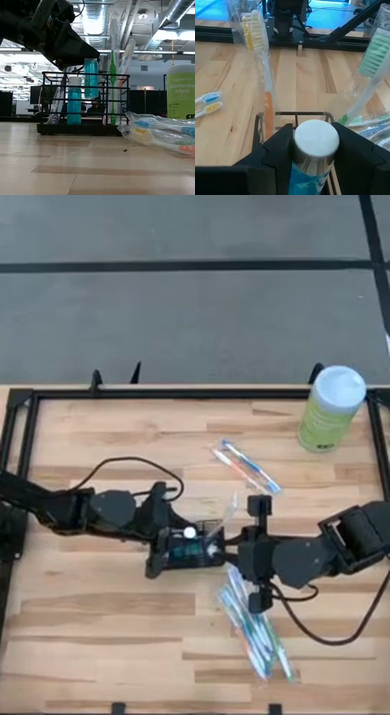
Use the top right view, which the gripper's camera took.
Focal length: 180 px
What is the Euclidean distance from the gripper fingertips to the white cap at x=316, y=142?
The white cap at x=316, y=142 lies roughly 0.024 metres from the fingertips.
